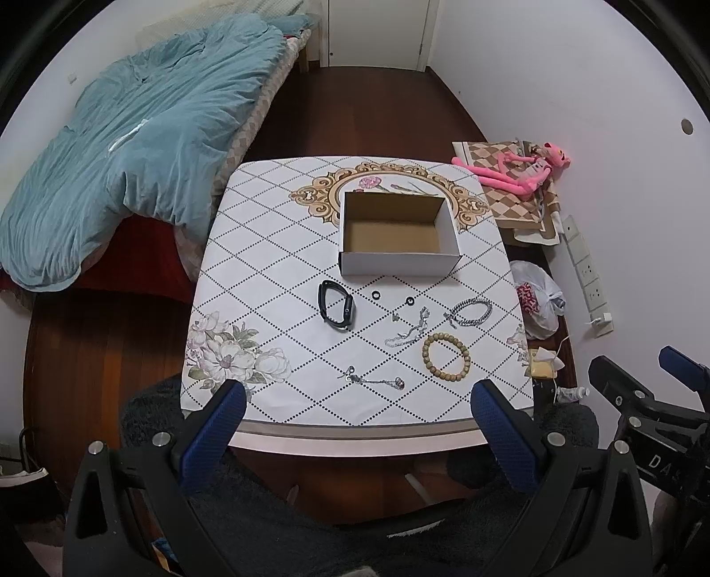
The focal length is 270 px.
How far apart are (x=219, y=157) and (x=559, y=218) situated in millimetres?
1080

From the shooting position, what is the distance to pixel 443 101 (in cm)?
152.4

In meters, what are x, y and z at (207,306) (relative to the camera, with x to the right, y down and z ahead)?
(-0.244, 0.008, 0.396)

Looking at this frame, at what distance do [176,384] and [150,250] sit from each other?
1.113ft

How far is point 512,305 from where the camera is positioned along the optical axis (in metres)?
0.423

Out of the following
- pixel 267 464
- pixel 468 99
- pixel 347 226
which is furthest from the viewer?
pixel 468 99

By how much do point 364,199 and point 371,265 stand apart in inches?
4.65

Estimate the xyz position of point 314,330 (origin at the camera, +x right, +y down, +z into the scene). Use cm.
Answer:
(-6.2, 4.2, 39.2)

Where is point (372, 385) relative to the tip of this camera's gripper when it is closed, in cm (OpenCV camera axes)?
(2.2, 8.2, 23.5)

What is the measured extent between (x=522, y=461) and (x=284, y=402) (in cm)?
33.7

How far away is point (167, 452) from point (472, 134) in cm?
182.7

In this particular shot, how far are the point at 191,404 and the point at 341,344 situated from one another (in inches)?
9.87

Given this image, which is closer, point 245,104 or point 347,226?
point 347,226

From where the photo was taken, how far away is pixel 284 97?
1439 mm

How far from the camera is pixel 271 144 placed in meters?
1.206

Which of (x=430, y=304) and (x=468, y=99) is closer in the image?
(x=430, y=304)

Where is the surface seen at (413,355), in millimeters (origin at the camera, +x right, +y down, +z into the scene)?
(82, 78, 385)

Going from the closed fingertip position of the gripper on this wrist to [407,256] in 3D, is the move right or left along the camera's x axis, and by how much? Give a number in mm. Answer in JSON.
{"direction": "right", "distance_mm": 71}

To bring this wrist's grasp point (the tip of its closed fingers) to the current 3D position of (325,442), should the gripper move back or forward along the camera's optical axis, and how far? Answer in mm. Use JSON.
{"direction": "forward", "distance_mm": 202}

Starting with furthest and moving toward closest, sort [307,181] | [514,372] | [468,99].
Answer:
[468,99] → [307,181] → [514,372]

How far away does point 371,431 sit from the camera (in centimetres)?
34.2

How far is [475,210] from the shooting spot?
501mm

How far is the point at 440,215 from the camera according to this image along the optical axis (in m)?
0.437

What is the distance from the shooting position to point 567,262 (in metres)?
0.771

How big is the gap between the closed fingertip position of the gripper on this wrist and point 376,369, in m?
0.254

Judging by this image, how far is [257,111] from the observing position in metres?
0.652
